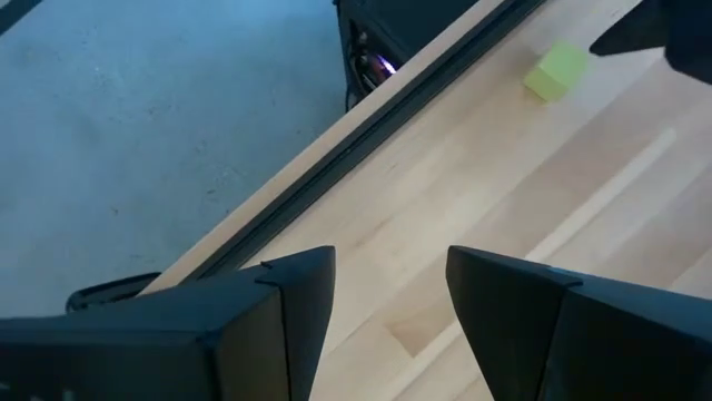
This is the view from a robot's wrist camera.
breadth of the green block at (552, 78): 1.2 in.
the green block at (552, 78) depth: 11.0 in.
